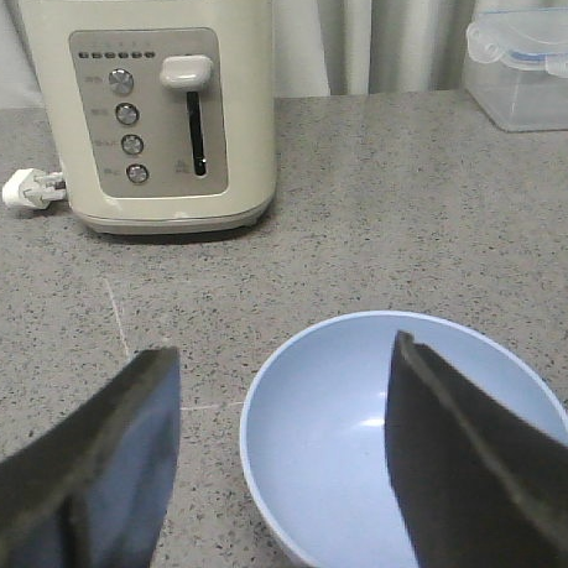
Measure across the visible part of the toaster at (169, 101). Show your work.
True span ~ 14.0 cm
Opposite edges: (45, 105), (272, 98)
Span in pixels = sqrt((272 - 45)**2 + (105 - 98)**2) = 227 px
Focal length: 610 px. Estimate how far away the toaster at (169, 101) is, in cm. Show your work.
Distance = focal length * true span / span in pixels = 610 * 14.0 / 227 = 37.6 cm
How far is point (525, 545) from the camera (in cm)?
6.9
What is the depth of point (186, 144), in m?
0.38
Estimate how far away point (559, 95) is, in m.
0.55
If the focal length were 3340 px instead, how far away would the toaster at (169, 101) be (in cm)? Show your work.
Distance = focal length * true span / span in pixels = 3340 * 14.0 / 227 = 206.0 cm
